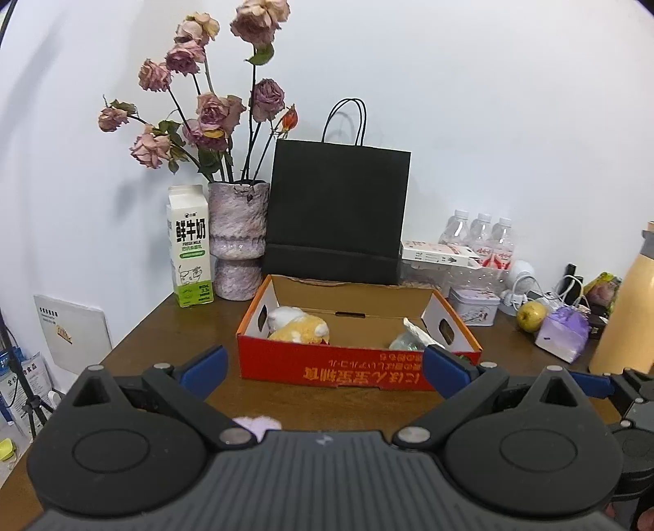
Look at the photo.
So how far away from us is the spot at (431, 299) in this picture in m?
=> 0.580
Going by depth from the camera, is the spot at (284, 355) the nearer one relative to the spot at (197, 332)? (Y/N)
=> Y
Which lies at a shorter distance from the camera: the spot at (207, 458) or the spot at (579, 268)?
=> spot at (207, 458)
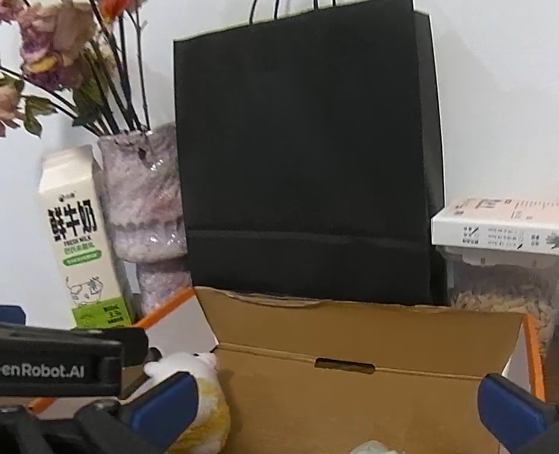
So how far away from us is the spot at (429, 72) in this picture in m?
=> 0.339
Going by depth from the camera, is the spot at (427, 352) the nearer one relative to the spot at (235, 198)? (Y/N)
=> Y
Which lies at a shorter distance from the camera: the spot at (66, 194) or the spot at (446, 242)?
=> spot at (446, 242)
